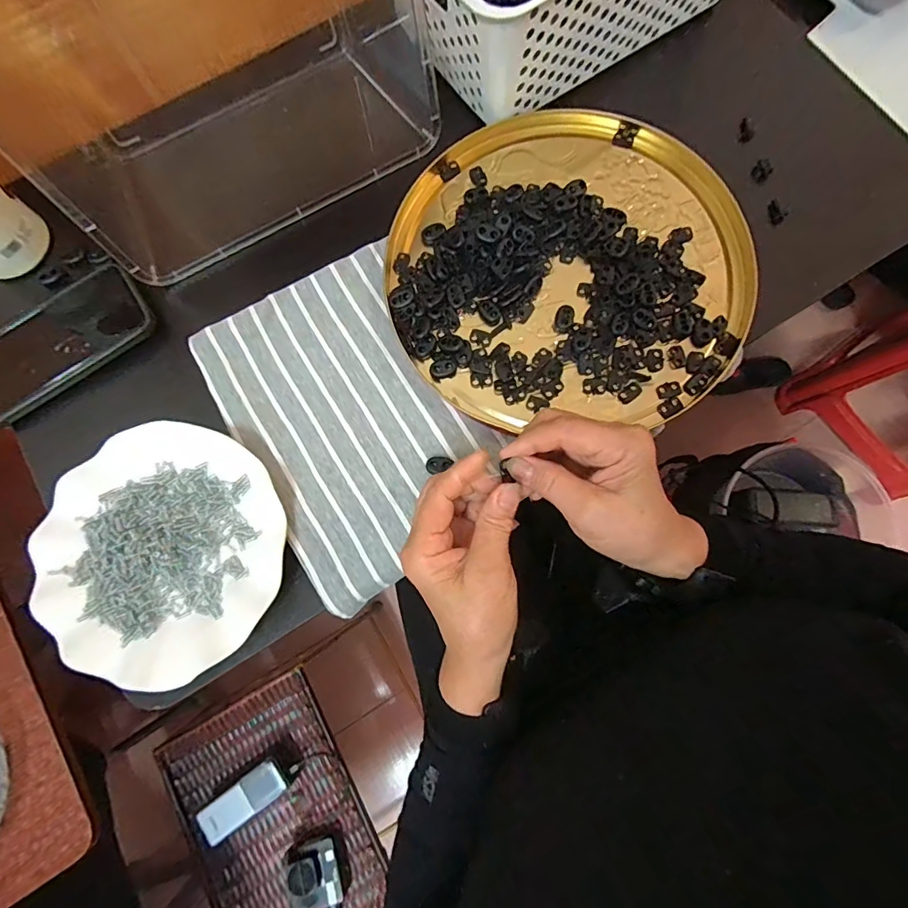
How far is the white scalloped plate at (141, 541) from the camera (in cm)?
35.9
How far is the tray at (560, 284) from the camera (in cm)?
40.2
